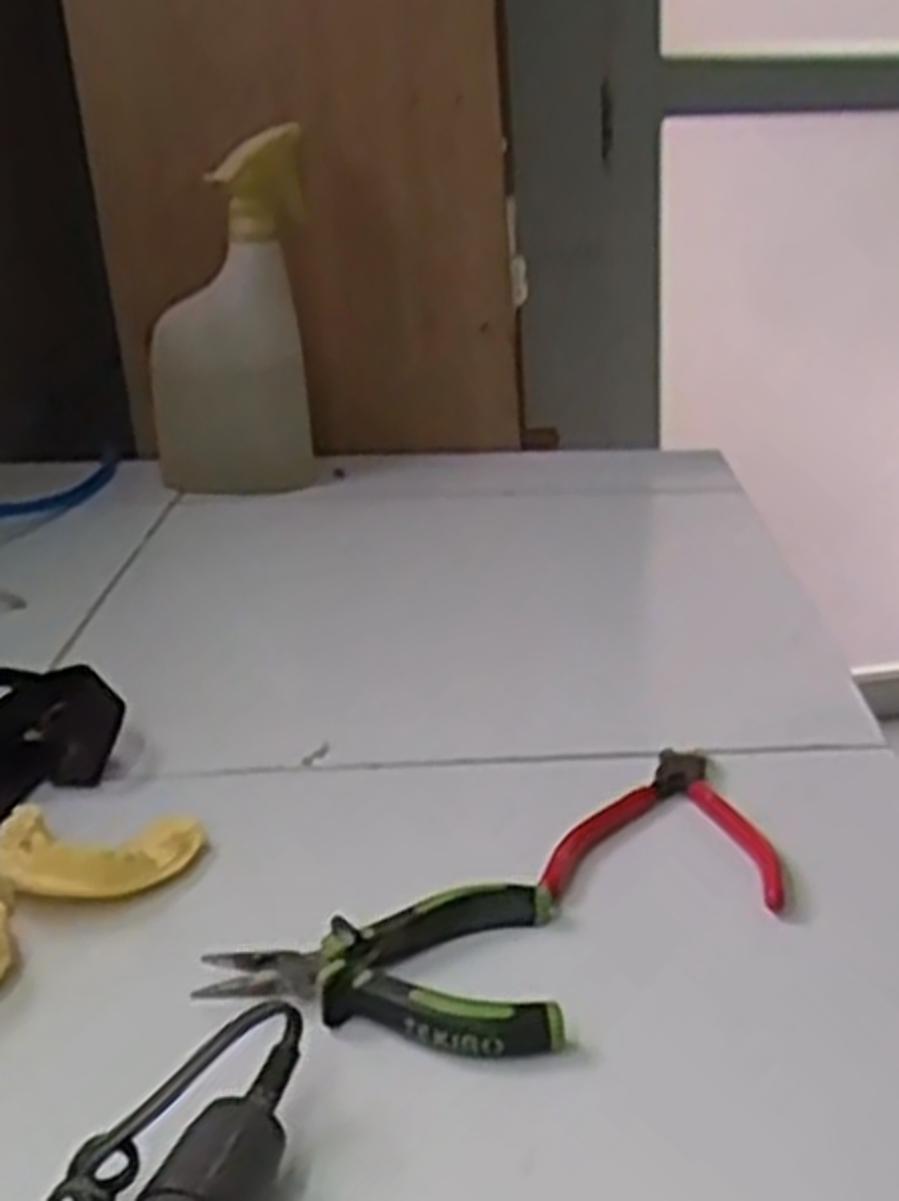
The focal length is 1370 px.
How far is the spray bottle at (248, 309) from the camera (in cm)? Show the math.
Edge pixels: (244, 140), (260, 493)
Physical size parallel to the image plane ≈ 24.5 cm
Apparent size = √((260 − 244)² + (493 − 140)²) = 353 px
Depth = focal length × physical size ÷ apparent size = 1370 × 24.5 ÷ 353 = 95.1 cm
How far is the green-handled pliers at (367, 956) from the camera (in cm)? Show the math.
Edge pixels: (204, 956), (540, 926)
Physical size parallel to the image plane ≈ 11.1 cm
Apparent size = √((540 − 204)² + (956 − 926)²) = 337 px
Depth = focal length × physical size ÷ apparent size = 1370 × 11.1 ÷ 337 = 45.1 cm
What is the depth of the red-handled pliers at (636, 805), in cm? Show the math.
Edge pixels: (537, 881), (788, 893)
Physical size parallel to the image plane ≈ 10.1 cm
Apparent size = √((788 − 537)² + (893 − 881)²) = 251 px
Depth = focal length × physical size ÷ apparent size = 1370 × 10.1 ÷ 251 = 55.1 cm
